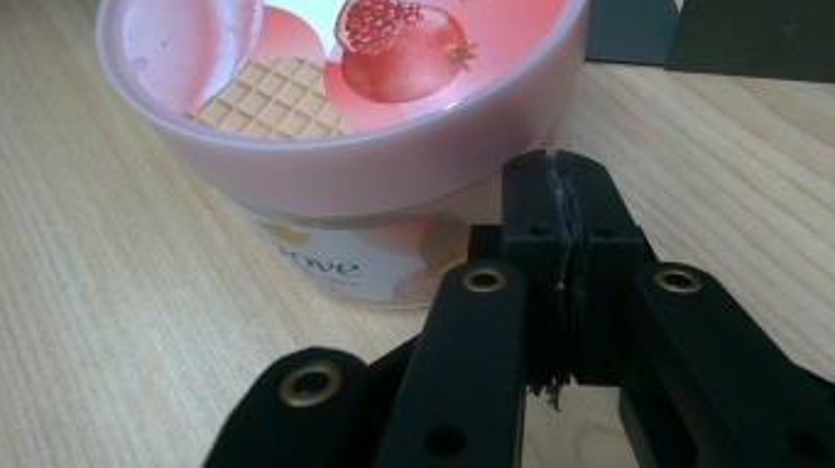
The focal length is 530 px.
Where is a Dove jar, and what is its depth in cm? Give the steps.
Pixel: (344, 18)
Edges: (118, 93), (571, 93)
Size in the image = 571 − 118 = 453 px
Actual size ≈ 7.8 cm
Depth = focal length × actual size ÷ size in the image = 530 × 7.8 ÷ 453 = 9.1 cm
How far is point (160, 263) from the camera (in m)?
0.150
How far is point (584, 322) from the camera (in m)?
0.078
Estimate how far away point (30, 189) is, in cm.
16.7
